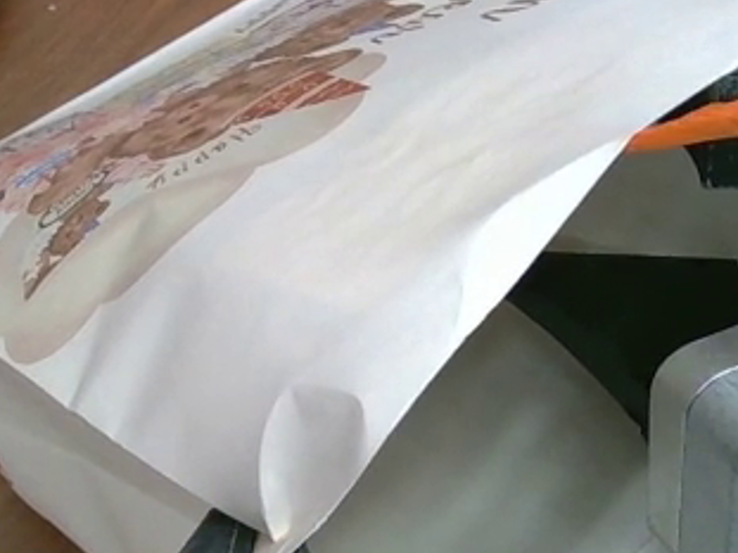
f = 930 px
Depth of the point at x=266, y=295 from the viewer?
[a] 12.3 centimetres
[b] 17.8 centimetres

a

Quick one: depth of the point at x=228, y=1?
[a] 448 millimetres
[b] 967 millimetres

a

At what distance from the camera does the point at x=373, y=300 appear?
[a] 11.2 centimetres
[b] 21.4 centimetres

a

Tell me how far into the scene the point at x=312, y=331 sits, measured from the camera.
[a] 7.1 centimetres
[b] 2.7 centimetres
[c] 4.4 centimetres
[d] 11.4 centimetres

d

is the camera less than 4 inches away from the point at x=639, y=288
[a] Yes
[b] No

b

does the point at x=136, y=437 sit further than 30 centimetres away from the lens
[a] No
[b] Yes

a

